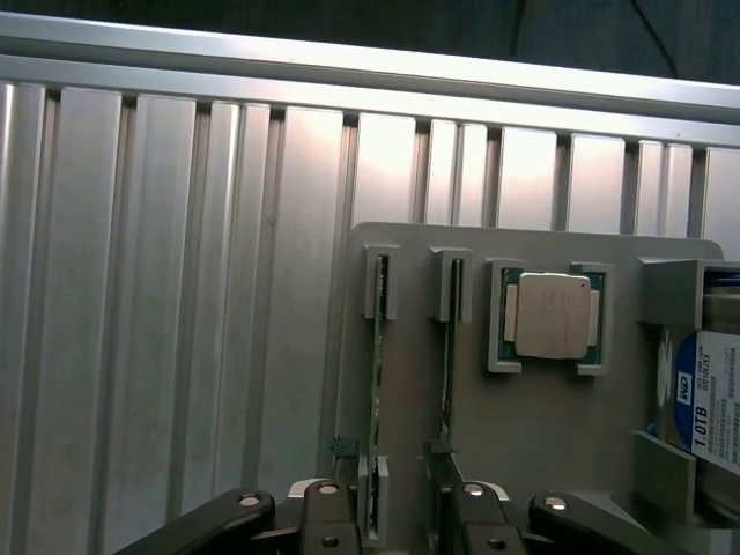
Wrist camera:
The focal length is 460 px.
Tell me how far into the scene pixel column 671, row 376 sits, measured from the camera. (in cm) Estimated at 23.0 cm.
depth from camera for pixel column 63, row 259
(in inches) Roughly 9.4 in.
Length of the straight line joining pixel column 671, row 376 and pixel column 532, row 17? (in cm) Roughly 117.0 cm in a straight line.
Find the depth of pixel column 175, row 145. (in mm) 241 mm from the camera.
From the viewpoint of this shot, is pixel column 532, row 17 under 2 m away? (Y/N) Y
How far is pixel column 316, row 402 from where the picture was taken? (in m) 0.243 m from the camera.
